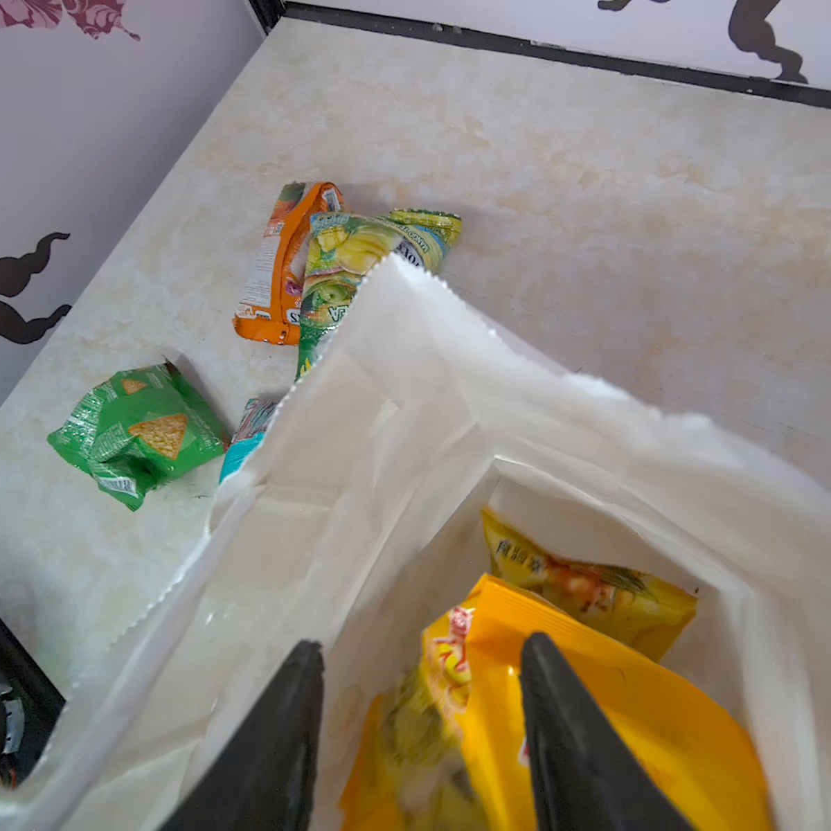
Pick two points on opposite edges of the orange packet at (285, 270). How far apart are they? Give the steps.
Real size ≈ 14.7 cm
Endpoints: (261, 340), (317, 183)
Size in pixels = √((317 - 261)² + (340 - 183)²) = 167 px
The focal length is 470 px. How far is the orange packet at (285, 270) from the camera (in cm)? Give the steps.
Depth = focal length · real size / size in pixels = 470 · 14.7 / 167 = 41.4 cm
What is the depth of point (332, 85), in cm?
55.2
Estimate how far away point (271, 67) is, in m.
0.593
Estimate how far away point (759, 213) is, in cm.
37.1
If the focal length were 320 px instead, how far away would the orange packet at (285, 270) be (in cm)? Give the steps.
Depth = focal length · real size / size in pixels = 320 · 14.7 / 167 = 28.2 cm
